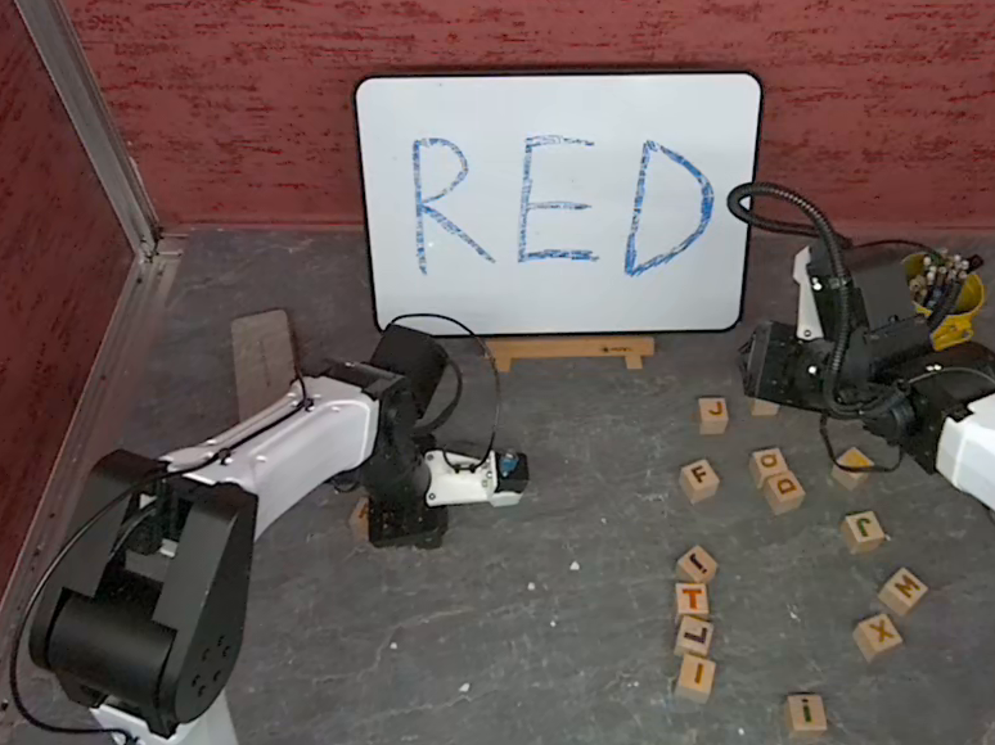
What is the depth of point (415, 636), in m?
0.89
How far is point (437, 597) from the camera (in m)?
0.92
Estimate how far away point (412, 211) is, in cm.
99.1
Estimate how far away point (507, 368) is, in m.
1.09
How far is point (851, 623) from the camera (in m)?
0.90
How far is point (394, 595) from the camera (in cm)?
92.0
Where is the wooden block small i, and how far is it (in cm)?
(806, 713), 82.3 cm
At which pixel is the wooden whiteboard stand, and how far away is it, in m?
(505, 351), 1.046 m
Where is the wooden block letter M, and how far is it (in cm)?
(904, 588), 89.9 cm
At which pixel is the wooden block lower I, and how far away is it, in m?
(698, 672), 0.843 m
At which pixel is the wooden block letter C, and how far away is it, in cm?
(861, 532), 93.2 cm
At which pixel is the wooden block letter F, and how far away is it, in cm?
(701, 482), 96.7 cm
